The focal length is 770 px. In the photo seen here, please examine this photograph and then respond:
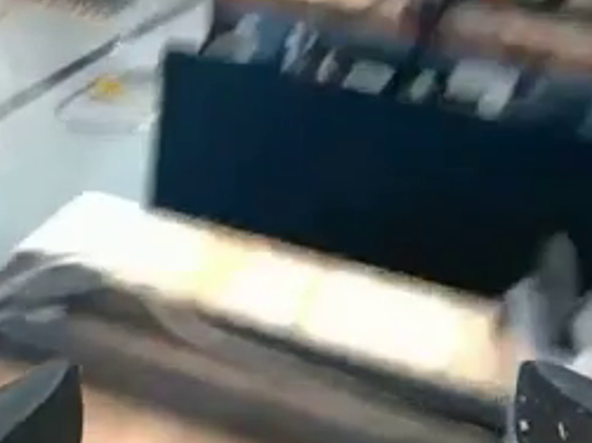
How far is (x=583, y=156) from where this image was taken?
4.251ft

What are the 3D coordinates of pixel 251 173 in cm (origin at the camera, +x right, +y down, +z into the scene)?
(-8.6, -8.9, 143.7)

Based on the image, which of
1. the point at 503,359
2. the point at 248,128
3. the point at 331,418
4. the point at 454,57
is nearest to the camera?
the point at 331,418

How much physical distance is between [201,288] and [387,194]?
95.0cm

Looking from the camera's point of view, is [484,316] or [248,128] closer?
[484,316]

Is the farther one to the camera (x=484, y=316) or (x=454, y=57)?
(x=454, y=57)

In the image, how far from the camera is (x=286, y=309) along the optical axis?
0.464 metres

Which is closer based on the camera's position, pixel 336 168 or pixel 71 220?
pixel 71 220

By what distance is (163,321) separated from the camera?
42.5cm

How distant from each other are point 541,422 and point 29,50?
338.1 centimetres

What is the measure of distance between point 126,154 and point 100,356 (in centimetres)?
222.3

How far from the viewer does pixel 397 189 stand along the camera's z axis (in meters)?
1.376

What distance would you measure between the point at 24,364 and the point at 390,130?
101.4 cm

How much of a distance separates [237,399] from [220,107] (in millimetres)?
1064

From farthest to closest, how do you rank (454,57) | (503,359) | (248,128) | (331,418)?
(248,128), (454,57), (503,359), (331,418)

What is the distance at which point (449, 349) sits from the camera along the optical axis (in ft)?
1.496

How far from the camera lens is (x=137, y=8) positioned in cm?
385.3

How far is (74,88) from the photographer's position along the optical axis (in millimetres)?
2943

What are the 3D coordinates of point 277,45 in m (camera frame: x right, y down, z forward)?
(-0.035, -0.301, 1.340)

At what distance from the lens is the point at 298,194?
4.688ft

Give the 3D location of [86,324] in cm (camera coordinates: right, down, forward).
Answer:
(-11.6, 5.6, 41.0)

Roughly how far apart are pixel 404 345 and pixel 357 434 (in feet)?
0.281

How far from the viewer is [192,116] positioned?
4.667 ft
